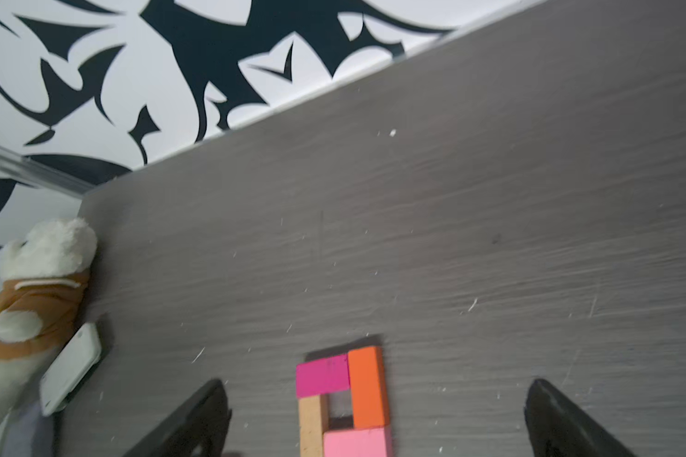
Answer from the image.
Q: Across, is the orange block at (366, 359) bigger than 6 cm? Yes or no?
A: no
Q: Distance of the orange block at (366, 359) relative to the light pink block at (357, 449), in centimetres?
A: 6.7 cm
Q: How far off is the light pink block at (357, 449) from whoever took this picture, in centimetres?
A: 26.5 cm
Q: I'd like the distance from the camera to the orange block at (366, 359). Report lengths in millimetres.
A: 287 mm
